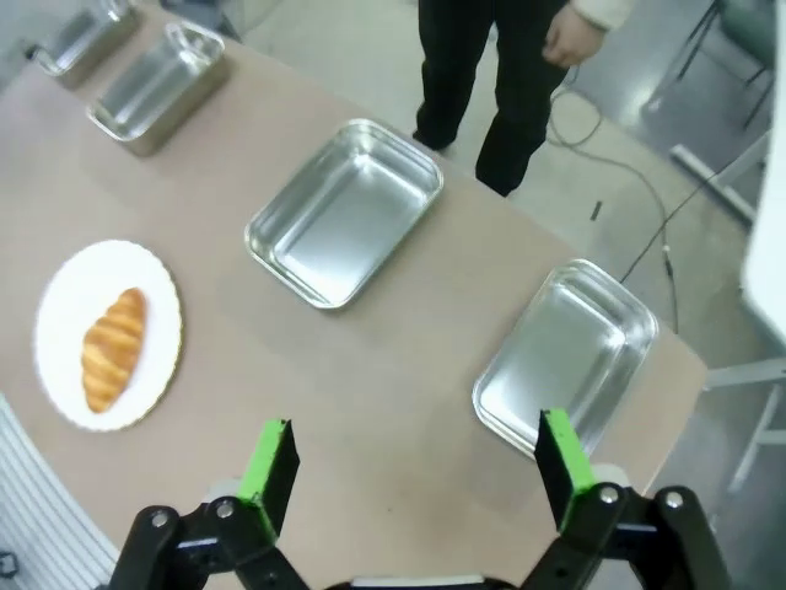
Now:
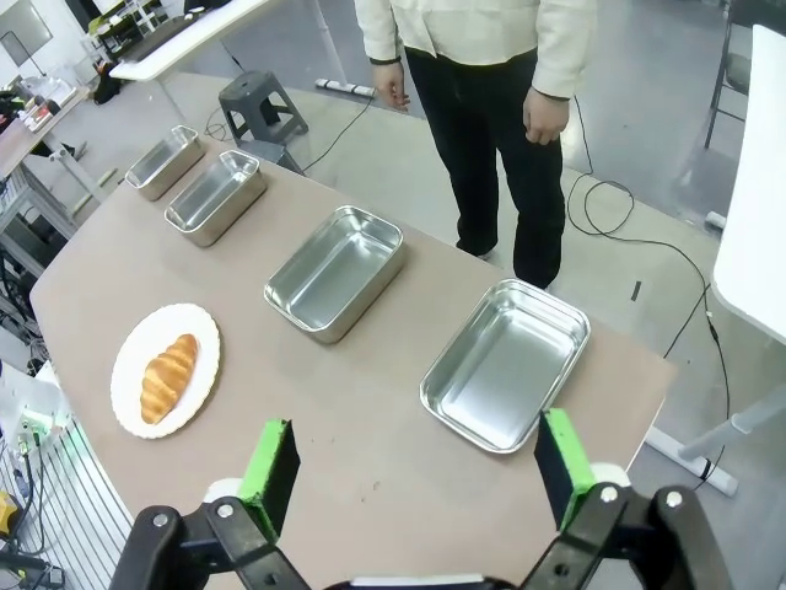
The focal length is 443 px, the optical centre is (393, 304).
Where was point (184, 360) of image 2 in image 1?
[133, 328]
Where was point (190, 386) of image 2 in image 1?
[145, 361]
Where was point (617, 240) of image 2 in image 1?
[580, 154]
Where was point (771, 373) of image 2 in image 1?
[717, 317]
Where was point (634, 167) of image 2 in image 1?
[605, 82]
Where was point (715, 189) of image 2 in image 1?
[683, 123]
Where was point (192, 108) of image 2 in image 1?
out of view
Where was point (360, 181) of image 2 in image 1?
[303, 53]
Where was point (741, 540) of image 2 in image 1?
[675, 476]
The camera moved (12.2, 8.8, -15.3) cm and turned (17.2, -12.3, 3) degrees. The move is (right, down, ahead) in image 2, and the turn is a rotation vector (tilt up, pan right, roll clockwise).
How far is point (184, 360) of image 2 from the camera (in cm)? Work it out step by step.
Same point in image 1: (133, 328)
Lens distortion: too large to triangulate
Estimated depth ≈ 59.1 cm
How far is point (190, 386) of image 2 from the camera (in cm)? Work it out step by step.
Same point in image 1: (145, 361)
Lens distortion: too large to triangulate
Estimated depth ≈ 58.8 cm
